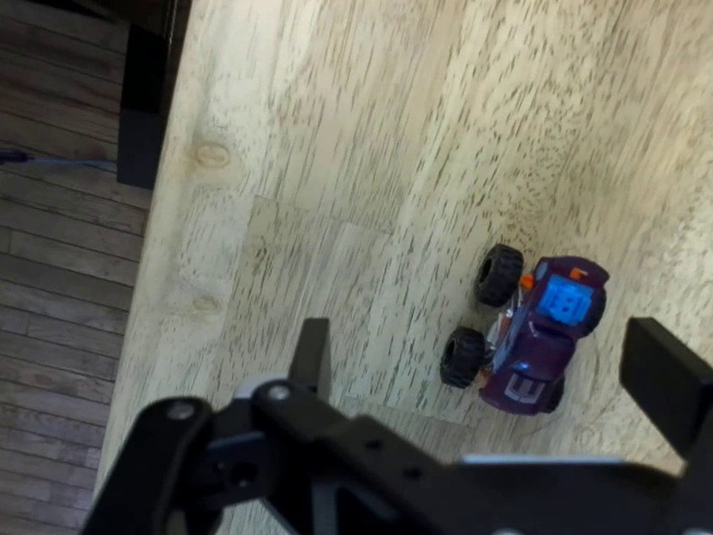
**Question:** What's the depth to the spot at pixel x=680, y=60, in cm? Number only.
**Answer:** 22.7

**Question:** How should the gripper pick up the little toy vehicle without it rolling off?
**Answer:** Close the jaws gently on both sides of its body and lift straight up, so its wheels don't get a chance to roll.

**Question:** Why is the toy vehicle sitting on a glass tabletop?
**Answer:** It's actually sitting on a wooden surface with visible grain, not glass.

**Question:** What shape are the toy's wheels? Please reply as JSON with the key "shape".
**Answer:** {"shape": "round"}

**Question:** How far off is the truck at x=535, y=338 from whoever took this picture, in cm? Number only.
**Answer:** 20.5

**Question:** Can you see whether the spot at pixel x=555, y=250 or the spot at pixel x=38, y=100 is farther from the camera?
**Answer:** spot at pixel x=38, y=100

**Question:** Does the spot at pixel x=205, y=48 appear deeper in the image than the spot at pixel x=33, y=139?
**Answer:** No.

